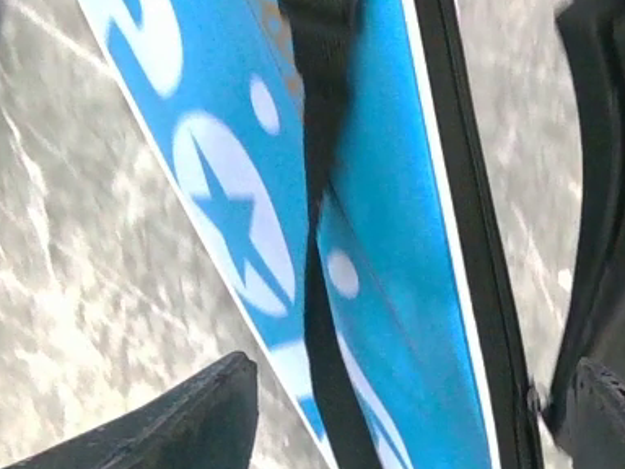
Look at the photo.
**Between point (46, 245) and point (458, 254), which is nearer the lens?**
Point (458, 254), I think.

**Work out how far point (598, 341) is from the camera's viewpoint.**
About 0.170 m.

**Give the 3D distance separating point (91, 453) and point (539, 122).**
Roughly 0.366 m.

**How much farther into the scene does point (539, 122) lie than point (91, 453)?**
Roughly 0.314 m.

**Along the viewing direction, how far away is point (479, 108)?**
It's 0.402 m away.

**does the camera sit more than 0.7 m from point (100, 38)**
no

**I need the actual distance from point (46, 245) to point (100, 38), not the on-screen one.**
Just about 0.102 m.

